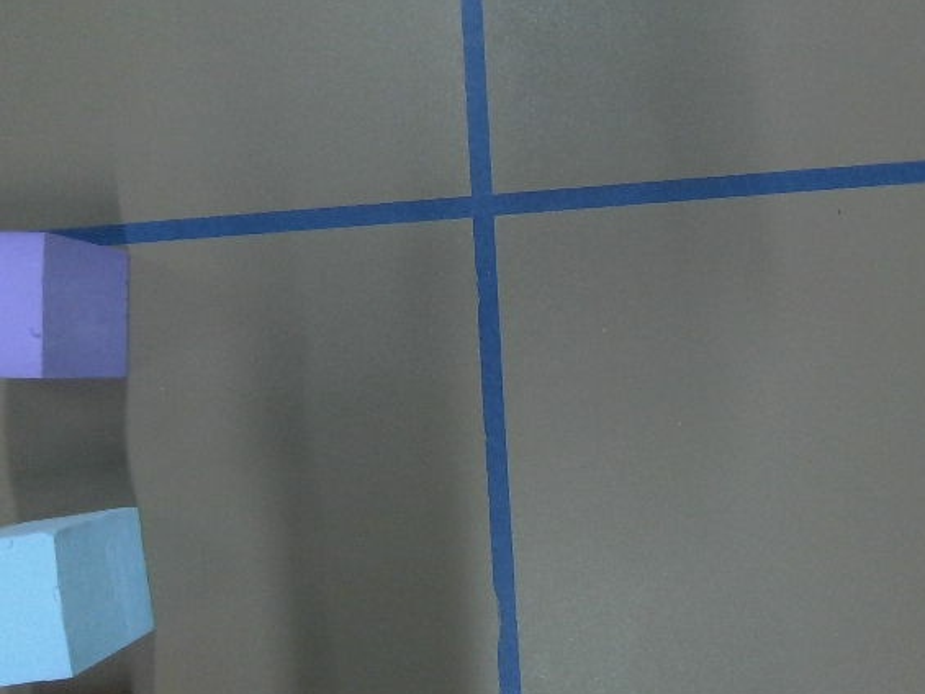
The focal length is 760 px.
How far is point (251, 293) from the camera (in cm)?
36.4
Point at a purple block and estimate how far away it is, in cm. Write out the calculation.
Location: (64, 306)
Opposite edges: (63, 236), (63, 378)
Size in pixels = 378 - 236 = 142 px
Real size ≈ 6.1 cm
Distance from the camera = focal length × real size / size in pixels = 760 × 6.1 / 142 = 32.6 cm
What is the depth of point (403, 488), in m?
0.358
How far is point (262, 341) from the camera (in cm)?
36.3
